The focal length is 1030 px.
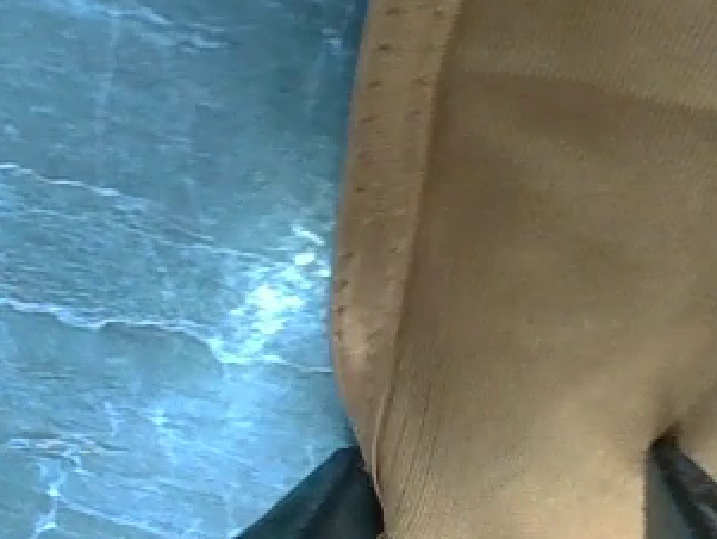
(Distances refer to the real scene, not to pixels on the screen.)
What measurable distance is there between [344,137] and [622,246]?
0.032 metres

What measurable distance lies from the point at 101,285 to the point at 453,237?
0.148 feet

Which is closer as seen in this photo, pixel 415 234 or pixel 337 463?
pixel 415 234

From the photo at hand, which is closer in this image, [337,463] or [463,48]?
[463,48]

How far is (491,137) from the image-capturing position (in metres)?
0.103

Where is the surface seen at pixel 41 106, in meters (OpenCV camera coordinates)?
(-0.032, -0.016, 0.112)

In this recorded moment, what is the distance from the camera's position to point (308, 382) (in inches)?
5.51

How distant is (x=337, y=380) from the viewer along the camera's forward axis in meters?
0.133

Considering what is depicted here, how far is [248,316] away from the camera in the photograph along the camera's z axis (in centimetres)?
13.2

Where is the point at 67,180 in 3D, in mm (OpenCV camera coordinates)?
(-31, -9, 119)

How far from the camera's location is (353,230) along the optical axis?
0.373 feet

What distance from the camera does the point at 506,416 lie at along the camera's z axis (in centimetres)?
13.3

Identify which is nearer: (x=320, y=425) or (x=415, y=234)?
(x=415, y=234)

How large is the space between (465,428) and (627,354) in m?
0.024

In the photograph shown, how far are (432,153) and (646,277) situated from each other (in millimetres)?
29

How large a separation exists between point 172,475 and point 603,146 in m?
0.090

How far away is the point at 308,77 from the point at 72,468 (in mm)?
86

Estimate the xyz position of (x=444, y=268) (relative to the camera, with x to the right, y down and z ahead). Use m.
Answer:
(0.010, 0.000, 0.116)

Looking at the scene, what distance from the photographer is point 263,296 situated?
12.9 cm

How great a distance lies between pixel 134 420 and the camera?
0.152 m

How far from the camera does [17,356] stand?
0.474ft
